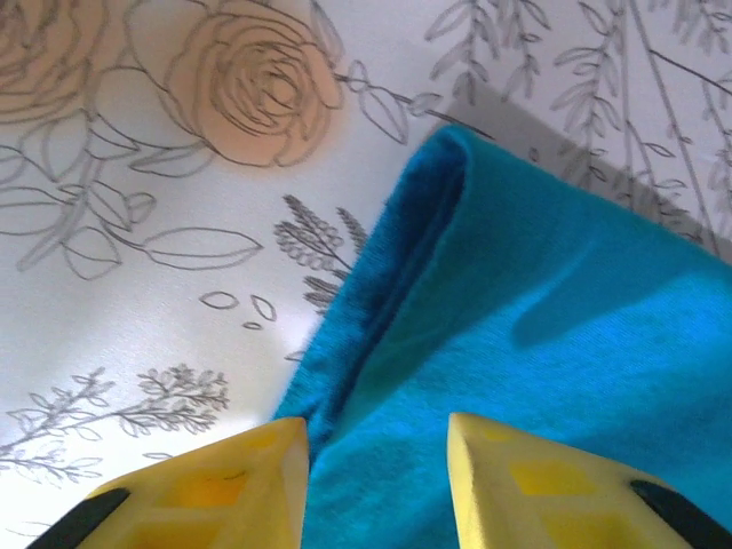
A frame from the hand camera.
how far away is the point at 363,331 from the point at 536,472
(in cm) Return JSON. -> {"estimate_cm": 4.2}
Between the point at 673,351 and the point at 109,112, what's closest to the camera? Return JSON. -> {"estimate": "point at 109,112"}
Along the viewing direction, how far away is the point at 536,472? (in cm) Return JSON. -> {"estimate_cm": 7.2}
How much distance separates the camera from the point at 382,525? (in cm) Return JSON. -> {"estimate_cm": 11.1}
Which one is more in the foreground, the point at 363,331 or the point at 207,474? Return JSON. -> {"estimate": "point at 207,474"}
